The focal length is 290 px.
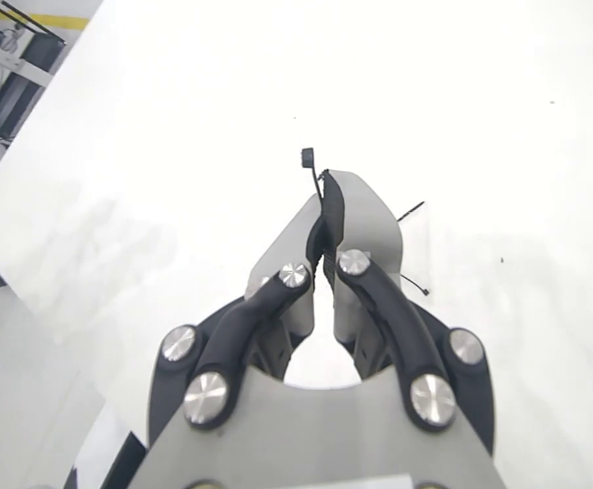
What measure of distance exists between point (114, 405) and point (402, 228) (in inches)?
14.02

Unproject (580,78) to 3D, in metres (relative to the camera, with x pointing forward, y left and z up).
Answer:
(0.184, -0.235, 0.136)

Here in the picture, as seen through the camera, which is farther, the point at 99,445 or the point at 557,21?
the point at 99,445

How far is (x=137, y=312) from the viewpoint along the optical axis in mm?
393

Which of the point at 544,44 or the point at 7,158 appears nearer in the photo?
the point at 544,44

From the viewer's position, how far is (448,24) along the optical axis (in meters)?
0.23

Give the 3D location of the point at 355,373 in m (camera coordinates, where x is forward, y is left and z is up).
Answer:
(0.257, -0.051, -0.102)

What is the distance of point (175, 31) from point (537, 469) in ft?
2.02

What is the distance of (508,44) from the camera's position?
0.689 ft

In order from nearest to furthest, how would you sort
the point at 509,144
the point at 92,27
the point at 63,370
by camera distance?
the point at 509,144 → the point at 92,27 → the point at 63,370

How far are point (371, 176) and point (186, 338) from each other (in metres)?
0.23

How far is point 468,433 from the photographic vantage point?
2.23 inches

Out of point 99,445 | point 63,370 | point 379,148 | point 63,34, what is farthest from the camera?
point 63,34

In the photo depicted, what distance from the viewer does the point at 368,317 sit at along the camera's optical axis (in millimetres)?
82

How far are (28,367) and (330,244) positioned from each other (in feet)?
5.69

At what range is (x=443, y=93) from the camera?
0.780ft

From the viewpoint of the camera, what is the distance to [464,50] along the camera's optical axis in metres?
0.23

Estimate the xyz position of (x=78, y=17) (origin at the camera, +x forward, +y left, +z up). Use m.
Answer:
(1.782, 1.302, 1.387)

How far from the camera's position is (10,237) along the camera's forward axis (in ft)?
1.78

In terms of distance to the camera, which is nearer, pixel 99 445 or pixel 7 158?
pixel 7 158

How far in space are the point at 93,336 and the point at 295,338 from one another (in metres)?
0.41

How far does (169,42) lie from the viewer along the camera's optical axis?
424 millimetres

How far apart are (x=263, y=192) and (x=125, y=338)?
23.2cm
